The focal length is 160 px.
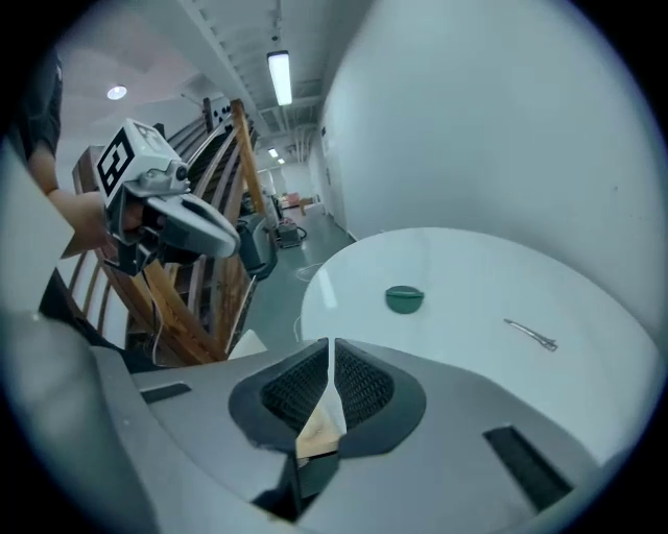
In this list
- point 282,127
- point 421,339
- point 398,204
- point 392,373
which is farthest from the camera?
point 282,127

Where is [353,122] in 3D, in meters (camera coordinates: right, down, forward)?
(0.199, -1.430, 1.273)

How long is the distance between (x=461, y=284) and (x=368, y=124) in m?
1.420

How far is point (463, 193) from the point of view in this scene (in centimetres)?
49.2

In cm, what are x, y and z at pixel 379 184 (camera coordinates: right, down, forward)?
(37.9, -65.9, 119.7)

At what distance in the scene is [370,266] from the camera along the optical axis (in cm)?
32.6

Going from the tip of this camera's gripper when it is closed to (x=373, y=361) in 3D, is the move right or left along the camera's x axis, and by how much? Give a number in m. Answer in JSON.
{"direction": "right", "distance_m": 0.028}

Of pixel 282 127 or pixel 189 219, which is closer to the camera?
pixel 189 219

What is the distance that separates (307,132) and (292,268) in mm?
3388

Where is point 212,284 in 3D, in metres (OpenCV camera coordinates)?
(-0.879, 0.151, 0.972)

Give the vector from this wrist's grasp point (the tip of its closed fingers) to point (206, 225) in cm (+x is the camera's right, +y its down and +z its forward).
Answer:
(-12.5, -9.2, 2.8)

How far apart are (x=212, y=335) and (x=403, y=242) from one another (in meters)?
1.154

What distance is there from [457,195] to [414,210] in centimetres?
33.3

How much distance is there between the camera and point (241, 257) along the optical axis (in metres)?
1.635

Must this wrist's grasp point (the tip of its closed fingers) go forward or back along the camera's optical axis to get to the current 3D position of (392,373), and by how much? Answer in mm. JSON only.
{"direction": "back", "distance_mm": 44}

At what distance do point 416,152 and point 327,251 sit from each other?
1.716 metres

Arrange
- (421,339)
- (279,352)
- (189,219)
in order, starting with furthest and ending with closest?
1. (421,339)
2. (189,219)
3. (279,352)

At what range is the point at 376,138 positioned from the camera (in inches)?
39.70

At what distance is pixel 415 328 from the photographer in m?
0.183

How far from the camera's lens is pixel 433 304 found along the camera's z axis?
0.209 meters

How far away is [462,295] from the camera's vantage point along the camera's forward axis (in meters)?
0.207

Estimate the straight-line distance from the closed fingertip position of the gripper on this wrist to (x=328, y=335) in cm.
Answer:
10.1

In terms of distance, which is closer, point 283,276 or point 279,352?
point 279,352

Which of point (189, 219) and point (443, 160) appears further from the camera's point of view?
point (443, 160)

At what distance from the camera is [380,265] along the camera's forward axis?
322 mm

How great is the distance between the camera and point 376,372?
70mm

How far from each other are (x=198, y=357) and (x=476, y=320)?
0.898 meters
